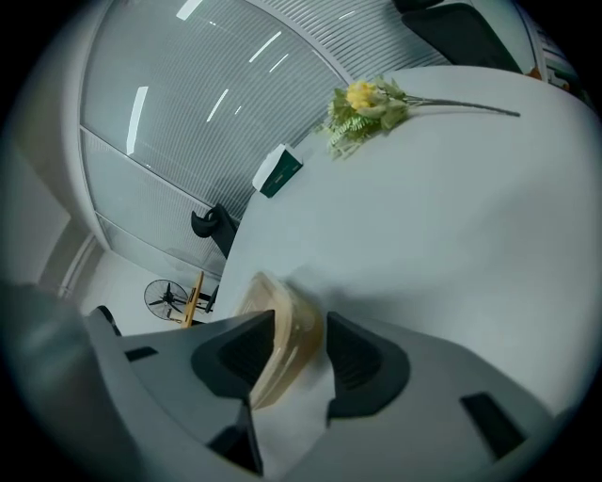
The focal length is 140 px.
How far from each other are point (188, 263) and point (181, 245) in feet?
1.271

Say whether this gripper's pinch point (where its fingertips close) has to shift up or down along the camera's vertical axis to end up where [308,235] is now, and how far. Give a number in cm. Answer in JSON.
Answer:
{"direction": "up", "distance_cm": 6.1}

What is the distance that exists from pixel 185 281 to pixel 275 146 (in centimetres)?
247.0

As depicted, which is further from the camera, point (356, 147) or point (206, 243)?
point (206, 243)

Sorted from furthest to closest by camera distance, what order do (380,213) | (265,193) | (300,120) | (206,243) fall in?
(206,243) → (300,120) → (265,193) → (380,213)

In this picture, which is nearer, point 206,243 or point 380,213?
point 380,213

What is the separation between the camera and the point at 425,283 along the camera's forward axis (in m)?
0.083

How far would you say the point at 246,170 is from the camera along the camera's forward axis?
73.0 cm

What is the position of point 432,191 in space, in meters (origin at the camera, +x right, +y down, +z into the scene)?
(0.124, -0.048, 0.104)

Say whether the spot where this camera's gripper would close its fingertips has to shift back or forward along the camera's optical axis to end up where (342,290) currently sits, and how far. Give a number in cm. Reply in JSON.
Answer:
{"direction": "forward", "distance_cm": 2.6}

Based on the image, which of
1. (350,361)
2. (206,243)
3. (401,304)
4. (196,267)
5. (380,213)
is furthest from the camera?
(196,267)

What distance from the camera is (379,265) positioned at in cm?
11.7

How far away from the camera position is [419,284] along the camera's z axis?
8.6 cm

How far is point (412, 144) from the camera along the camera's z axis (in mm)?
140

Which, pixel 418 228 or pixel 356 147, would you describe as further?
pixel 356 147

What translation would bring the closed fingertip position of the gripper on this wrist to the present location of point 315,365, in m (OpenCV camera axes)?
(0.019, 0.065, 0.002)

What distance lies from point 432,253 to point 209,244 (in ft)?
4.942

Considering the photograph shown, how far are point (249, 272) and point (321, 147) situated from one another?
38.8cm

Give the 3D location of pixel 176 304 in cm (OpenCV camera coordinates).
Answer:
(-215.5, 107.8, 181.7)

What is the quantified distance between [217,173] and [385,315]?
37.88 inches

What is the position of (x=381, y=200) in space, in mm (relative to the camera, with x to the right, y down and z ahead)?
(89, -47, 146)

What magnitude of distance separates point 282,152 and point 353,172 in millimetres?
240

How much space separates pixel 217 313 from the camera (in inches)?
14.33

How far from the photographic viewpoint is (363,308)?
0.360 feet

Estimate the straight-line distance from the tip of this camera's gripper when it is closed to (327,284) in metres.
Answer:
0.054

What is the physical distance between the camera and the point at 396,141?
0.163 meters

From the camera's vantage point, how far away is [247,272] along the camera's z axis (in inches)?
12.69
